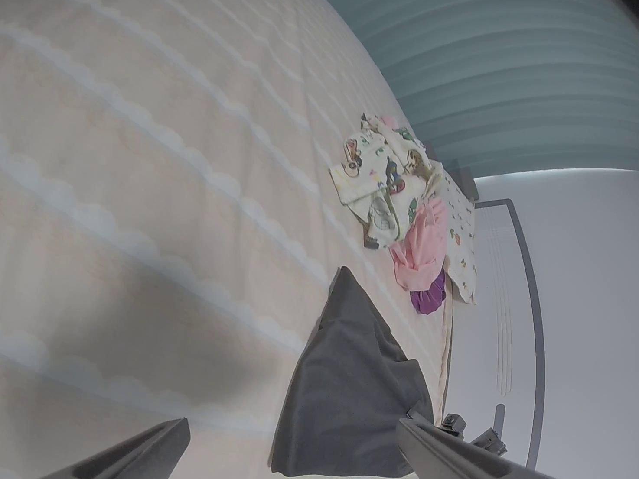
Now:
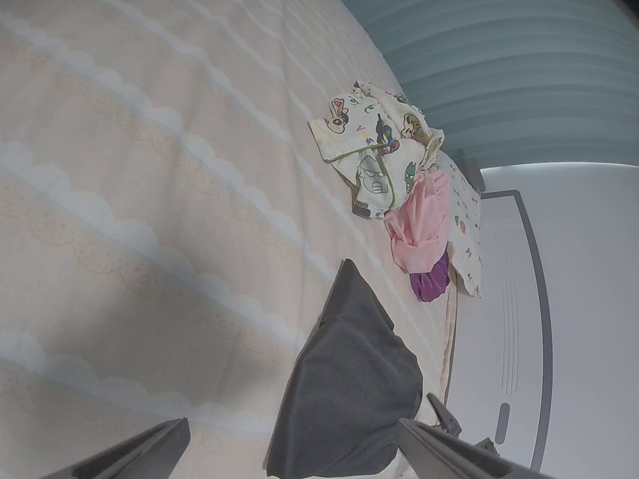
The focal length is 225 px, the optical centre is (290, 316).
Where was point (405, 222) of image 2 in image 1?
[407, 248]
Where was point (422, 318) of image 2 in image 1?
[421, 327]
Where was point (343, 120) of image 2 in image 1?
[357, 163]
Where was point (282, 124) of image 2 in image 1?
[310, 175]
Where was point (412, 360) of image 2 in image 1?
[410, 363]
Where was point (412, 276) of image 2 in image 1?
[412, 293]
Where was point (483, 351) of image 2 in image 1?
[478, 355]
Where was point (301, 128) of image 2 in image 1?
[324, 176]
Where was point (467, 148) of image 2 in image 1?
[461, 158]
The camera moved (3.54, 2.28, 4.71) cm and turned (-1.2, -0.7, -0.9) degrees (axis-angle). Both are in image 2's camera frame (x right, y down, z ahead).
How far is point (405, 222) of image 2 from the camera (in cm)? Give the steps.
Match in image 1: (407, 248)
Lens distortion: too large to triangulate
Estimated depth ~ 32.3 cm
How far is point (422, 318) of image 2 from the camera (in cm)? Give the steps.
Match in image 1: (421, 327)
Lens distortion: too large to triangulate
Estimated depth ~ 51.6 cm
